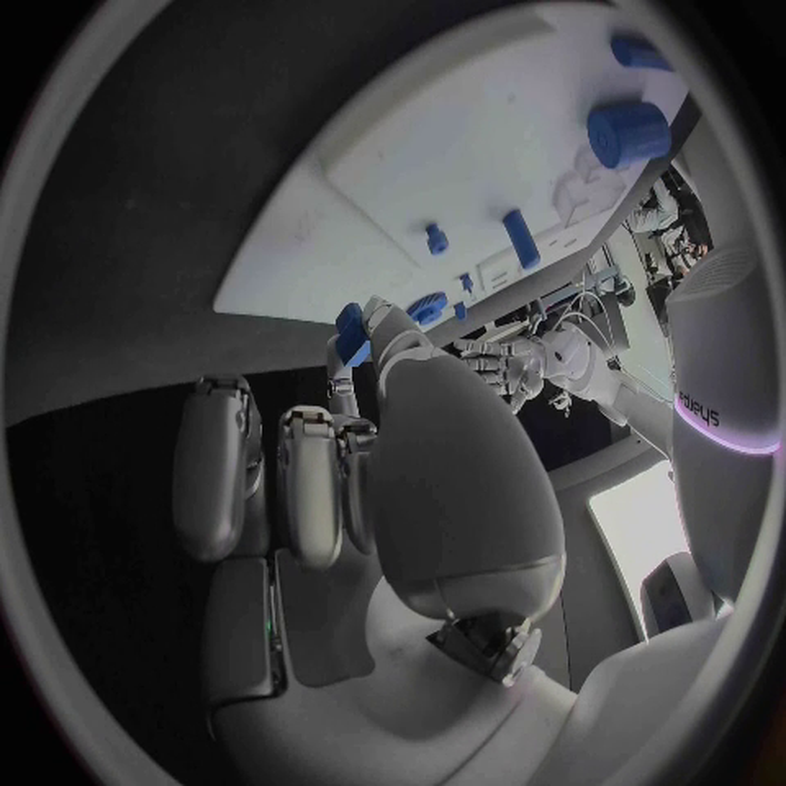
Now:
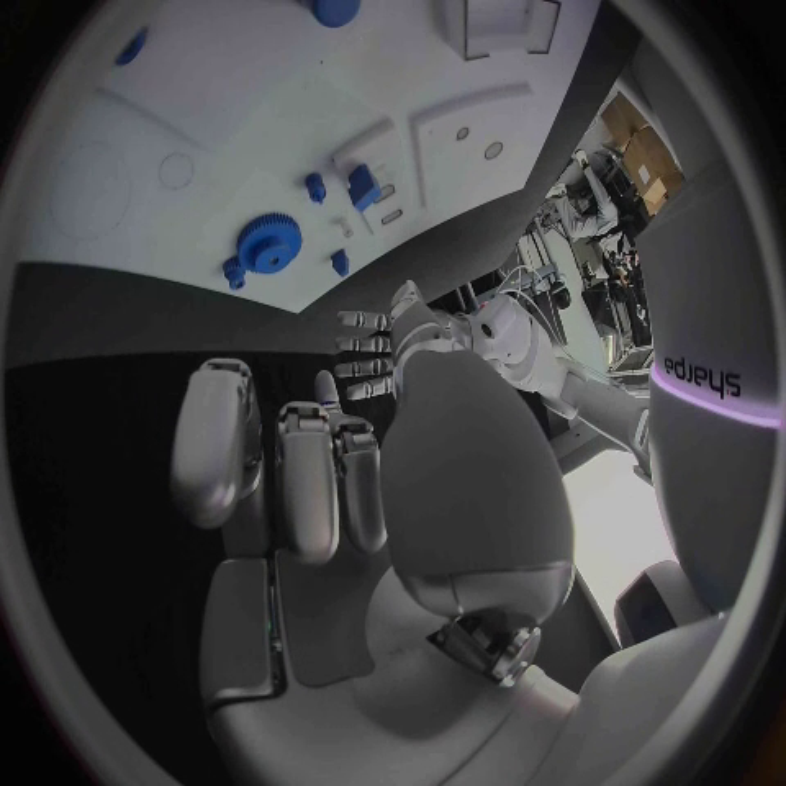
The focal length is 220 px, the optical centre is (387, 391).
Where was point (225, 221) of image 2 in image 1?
[408, 298]
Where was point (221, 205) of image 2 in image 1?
[412, 291]
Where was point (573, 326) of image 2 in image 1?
[637, 326]
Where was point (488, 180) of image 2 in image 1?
[564, 253]
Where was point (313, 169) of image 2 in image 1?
[466, 270]
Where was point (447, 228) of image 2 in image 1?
[530, 275]
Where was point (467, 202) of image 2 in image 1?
[547, 264]
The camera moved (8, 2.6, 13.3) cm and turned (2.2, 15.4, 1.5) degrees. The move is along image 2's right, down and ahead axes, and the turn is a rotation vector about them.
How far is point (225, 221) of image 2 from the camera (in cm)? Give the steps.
Same point in image 1: (408, 298)
Lens distortion: too large to triangulate
Depth ≈ 12.4 cm
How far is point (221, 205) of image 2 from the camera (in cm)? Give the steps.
Same point in image 1: (412, 291)
Lens distortion: too large to triangulate
Depth ≈ 11.0 cm
